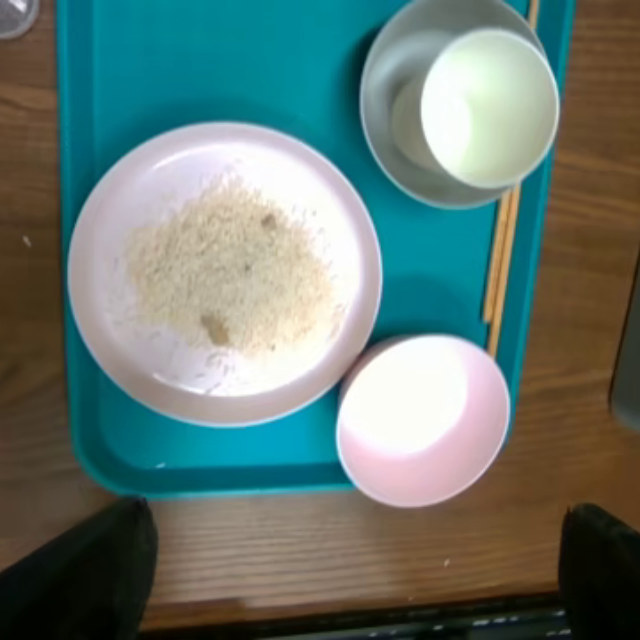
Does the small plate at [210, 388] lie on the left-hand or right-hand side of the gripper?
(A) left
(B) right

A

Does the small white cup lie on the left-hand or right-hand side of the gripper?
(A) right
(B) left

A

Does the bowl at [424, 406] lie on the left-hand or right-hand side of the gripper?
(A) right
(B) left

A

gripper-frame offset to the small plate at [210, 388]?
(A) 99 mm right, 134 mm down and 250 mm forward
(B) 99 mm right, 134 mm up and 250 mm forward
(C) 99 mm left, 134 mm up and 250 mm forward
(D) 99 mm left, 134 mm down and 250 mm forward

D

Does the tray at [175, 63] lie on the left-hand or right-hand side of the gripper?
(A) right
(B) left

B

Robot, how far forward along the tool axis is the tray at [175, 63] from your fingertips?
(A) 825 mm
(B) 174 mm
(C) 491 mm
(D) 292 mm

D

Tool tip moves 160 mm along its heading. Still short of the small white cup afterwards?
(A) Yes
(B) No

A

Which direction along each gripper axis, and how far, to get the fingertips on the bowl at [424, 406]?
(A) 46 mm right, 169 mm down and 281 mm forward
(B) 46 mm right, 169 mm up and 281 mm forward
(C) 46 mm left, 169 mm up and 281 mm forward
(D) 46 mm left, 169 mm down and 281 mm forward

A

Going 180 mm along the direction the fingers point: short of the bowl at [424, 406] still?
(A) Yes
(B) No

A

